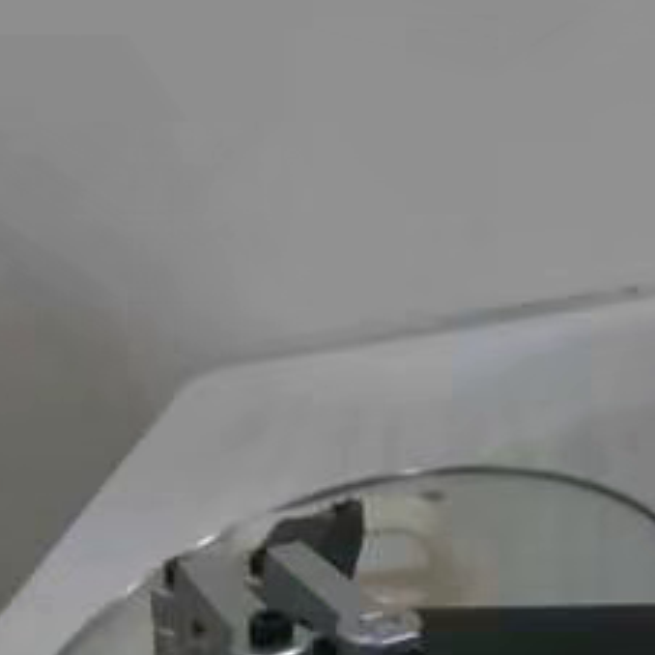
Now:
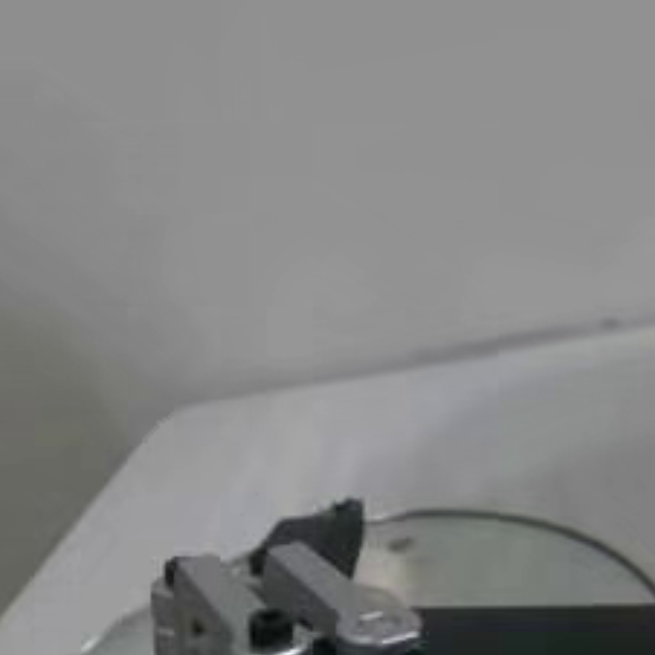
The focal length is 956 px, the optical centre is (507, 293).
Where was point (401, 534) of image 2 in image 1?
[433, 487]
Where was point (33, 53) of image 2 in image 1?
[63, 18]
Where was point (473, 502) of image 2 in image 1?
[500, 459]
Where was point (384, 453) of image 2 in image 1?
[414, 413]
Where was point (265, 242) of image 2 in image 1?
[291, 206]
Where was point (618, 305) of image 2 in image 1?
[642, 271]
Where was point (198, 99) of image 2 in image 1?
[226, 64]
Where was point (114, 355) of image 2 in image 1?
[143, 318]
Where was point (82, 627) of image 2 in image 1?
[119, 576]
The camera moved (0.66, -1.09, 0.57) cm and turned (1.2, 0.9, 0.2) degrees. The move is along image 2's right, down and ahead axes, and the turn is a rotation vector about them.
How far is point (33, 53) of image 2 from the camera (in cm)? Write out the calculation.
Same point in image 1: (63, 18)
Lens distortion: small
Corrected for the turn = (63, 18) rotated by (-1.2, -0.9, -0.2) degrees = (46, 39)
Disparity in y = 39 - 53 = -14 px
Pixels from centre = 39 - 293 = -254 px
Depth = (focal length × move down - pixels from centre × move ahead) / disparity = (956 × (-1.09) - (-254) × 0.57) / (-14) = (-1042.04 - (-144.78)) / (-14) = -897.26 / (-14) = 64.1 cm
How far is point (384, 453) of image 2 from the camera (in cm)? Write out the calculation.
Same point in image 1: (414, 413)
Lens distortion: small
Corrected for the turn = (414, 413) rotated by (-1.2, -0.9, -0.2) degrees = (399, 434)
Disparity in y = 434 - 453 = -19 px
Pixels from centre = 434 - 293 = 141 px
Depth = (focal length × move down - pixels from centre × move ahead) / disparity = (956 × (-1.09) - 141 × 0.57) / (-19) = (-1042.04 - 80.37) / (-19) = -1122.41 / (-19) = 59.1 cm
